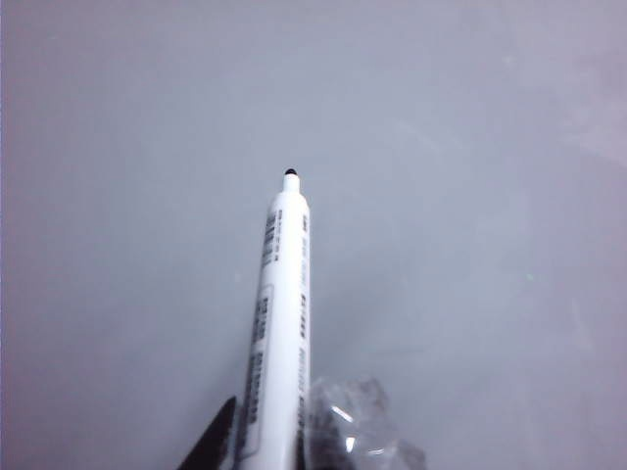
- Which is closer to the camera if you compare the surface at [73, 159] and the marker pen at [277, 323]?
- The marker pen at [277, 323]
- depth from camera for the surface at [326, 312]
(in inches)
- Approx. 11.9 in
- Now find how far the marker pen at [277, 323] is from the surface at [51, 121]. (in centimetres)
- Approx. 32.0 cm
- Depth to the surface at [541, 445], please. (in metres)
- Approx. 0.286 m
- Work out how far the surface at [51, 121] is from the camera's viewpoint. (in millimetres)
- Approx. 336 mm
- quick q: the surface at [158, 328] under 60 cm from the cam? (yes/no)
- Yes
